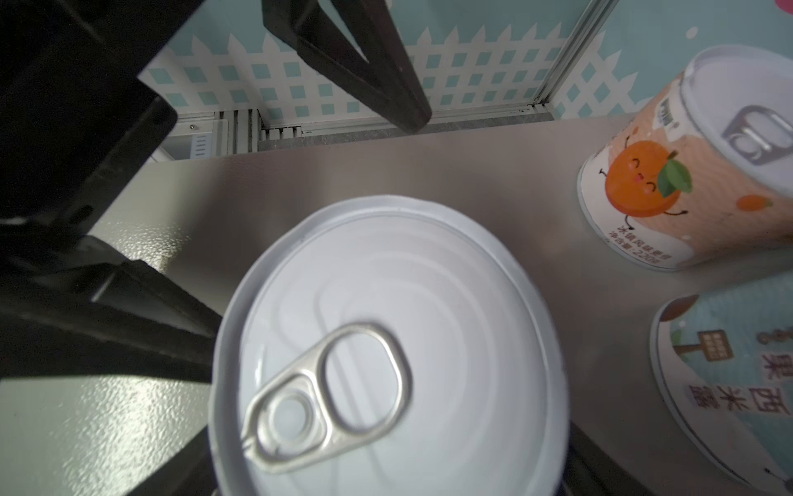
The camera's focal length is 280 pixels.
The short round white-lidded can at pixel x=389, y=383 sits 1.6 inches from the gripper's fingertips.
